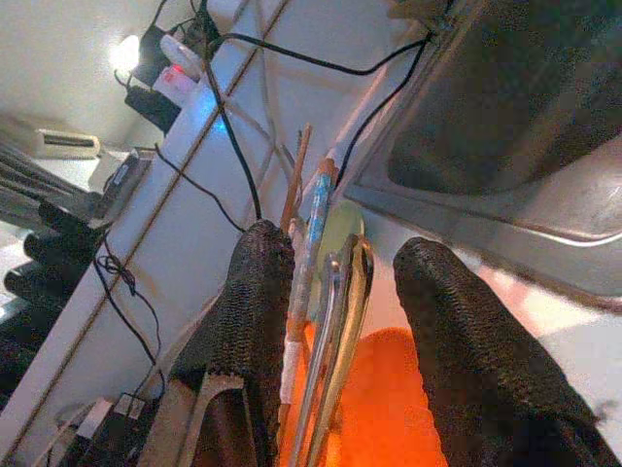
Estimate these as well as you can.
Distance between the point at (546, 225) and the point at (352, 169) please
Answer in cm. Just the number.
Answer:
37
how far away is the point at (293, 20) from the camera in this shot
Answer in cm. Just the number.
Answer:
51
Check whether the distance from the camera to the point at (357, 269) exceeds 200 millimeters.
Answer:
No.
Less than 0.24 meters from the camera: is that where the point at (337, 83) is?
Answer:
No.
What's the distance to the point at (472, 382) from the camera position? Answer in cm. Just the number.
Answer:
6
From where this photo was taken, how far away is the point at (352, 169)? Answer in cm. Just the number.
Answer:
54
